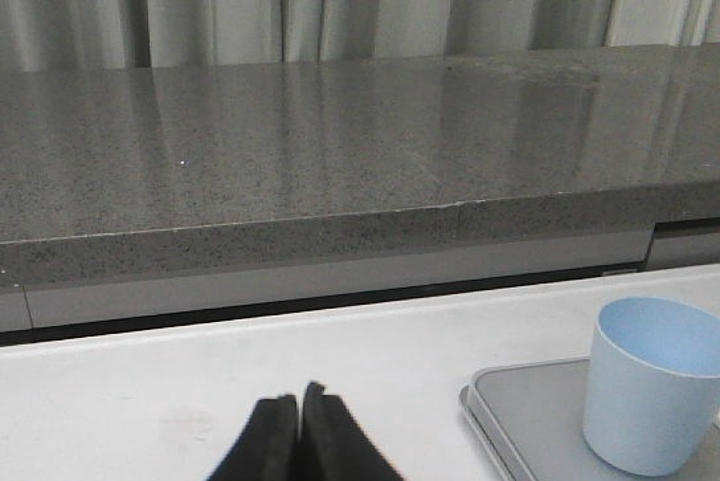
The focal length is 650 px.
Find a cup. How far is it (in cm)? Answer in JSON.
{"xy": [654, 384], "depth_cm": 33.3}
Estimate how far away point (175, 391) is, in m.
0.498
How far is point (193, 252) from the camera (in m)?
0.537
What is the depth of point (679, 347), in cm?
37.2
